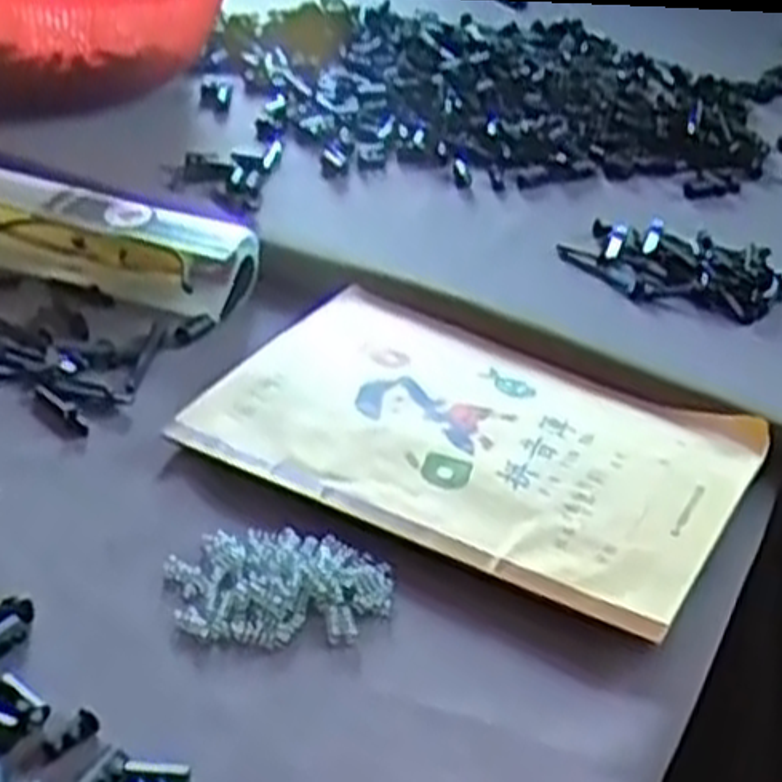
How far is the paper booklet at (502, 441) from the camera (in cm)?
49.6
